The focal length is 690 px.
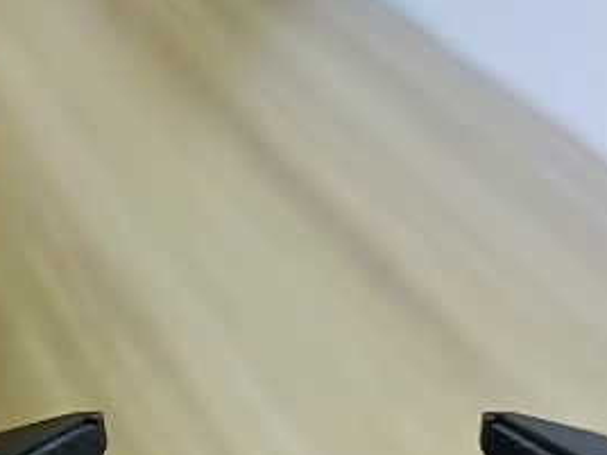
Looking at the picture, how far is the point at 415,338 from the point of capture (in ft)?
0.87

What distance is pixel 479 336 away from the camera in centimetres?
28.6

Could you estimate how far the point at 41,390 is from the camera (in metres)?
0.18

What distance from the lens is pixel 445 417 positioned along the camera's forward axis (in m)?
0.23

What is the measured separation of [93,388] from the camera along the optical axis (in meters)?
0.18
